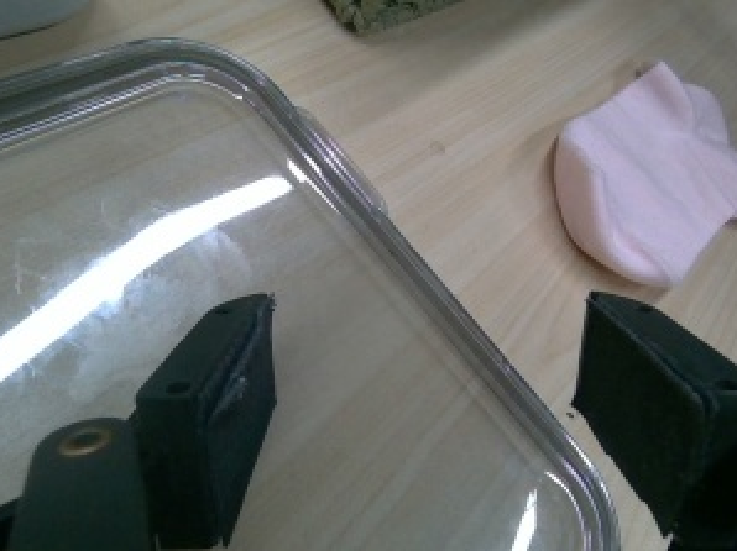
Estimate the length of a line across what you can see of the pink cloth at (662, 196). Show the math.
True span ≈ 8.0 cm
Endpoints: (601, 104), (699, 253)
Apparent span = √((699 - 601)² + (253 - 104)²) = 178 px
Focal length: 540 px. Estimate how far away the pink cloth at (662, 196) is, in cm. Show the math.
Distance from the camera = focal length × true span / apparent span = 540 × 8.0 / 178 = 24.3 cm
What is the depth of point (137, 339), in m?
0.123
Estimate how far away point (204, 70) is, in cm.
15.5
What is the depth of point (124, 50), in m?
0.145
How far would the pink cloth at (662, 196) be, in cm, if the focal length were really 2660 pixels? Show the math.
Distance from the camera = focal length × true span / apparent span = 2660 × 8.0 / 178 = 119.6 cm
